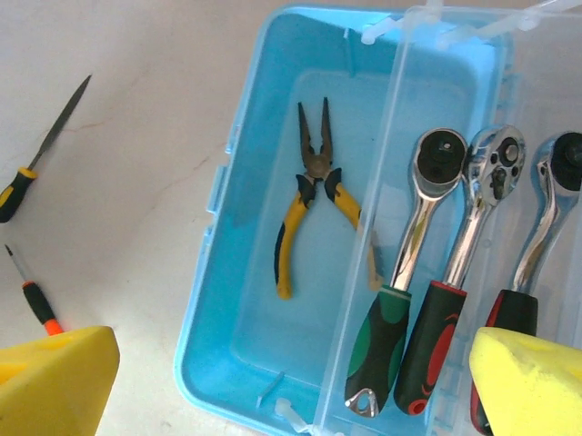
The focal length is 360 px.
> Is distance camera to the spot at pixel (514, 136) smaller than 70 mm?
No.
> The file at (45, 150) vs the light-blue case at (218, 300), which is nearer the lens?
The light-blue case is nearer the lens.
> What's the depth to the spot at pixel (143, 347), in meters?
0.308 m or so.
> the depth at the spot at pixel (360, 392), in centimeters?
Roughly 17.5 cm from the viewpoint.
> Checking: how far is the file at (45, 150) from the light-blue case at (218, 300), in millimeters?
They're about 263 mm apart.
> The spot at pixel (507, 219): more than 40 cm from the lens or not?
No.
